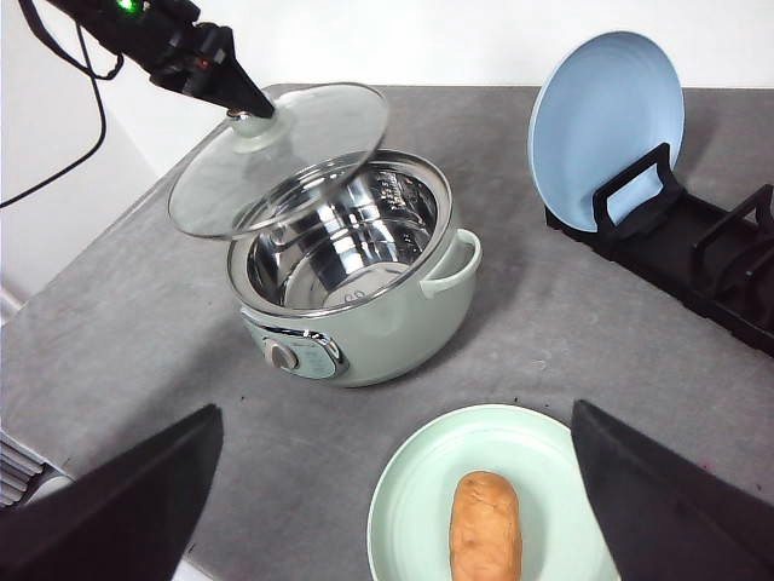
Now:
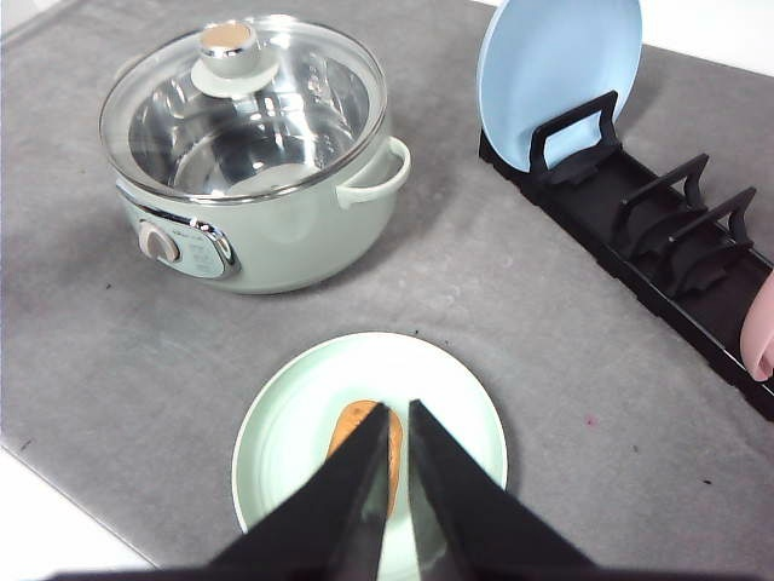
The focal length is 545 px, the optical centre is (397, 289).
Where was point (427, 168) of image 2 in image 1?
[500, 245]
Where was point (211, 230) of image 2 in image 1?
[320, 337]
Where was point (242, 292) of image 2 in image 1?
[353, 385]
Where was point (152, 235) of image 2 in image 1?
[275, 349]
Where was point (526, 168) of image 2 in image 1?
[594, 229]
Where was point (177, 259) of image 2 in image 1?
[296, 366]
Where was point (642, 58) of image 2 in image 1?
[688, 102]
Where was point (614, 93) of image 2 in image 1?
[666, 145]
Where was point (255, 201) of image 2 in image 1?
[354, 306]
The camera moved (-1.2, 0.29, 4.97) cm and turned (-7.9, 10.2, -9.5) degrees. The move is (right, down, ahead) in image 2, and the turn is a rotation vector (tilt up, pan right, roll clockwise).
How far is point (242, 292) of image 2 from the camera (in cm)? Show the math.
Match in image 1: (353, 385)
Lens distortion: small
Without the rotation = (353, 385) rotated by (7.9, -10.2, 9.5) degrees = (245, 294)
Parallax in x = 245 - 242 = 3 px, too small to triangulate
Estimated depth ≈ 49.3 cm
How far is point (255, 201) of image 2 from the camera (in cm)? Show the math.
Match in image 1: (354, 306)
Lens distortion: small
Without the rotation = (354, 306) rotated by (7.9, -10.2, 9.5) degrees = (258, 214)
Parallax in y = 214 - 201 = 13 px
Pixels from centre = 214 - 289 = -75 px
Depth = (focal length · move down - pixels from centre · move ahead) / parallax = (545 · 0.29 - (-75) · 4.97) / 13 = (158.05 - (-372.75)) / 13 = 530.8 / 13 = 40.8 cm
